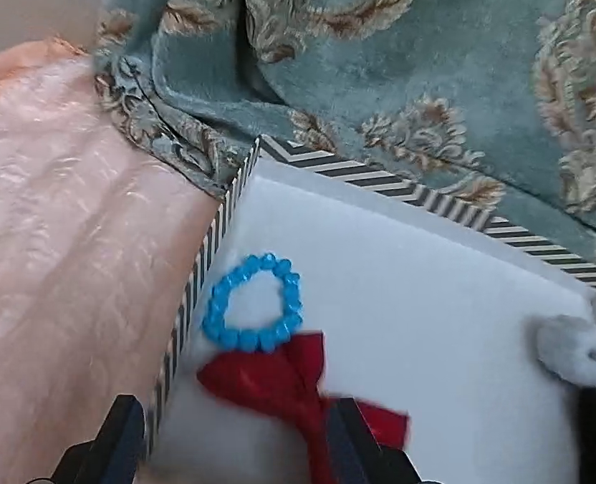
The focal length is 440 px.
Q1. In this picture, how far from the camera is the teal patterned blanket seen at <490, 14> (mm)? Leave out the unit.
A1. 317

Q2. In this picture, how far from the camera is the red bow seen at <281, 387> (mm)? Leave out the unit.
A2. 189

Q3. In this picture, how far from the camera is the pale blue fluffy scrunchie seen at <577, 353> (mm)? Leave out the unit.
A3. 236

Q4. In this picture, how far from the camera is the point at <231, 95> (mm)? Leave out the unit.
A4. 355

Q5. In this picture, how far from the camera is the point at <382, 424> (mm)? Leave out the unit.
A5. 190

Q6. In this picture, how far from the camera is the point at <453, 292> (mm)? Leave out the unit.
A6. 291

